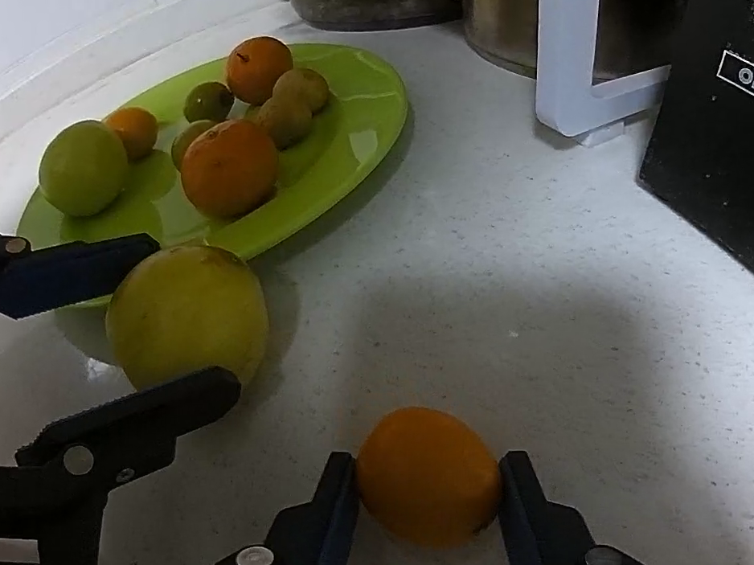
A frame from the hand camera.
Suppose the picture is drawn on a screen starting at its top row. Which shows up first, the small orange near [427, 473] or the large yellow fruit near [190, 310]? the large yellow fruit
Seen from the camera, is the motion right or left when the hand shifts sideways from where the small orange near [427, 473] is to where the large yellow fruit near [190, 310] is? left
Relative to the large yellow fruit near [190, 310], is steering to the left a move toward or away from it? toward
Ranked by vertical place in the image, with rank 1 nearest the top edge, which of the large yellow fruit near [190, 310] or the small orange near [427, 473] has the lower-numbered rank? the large yellow fruit
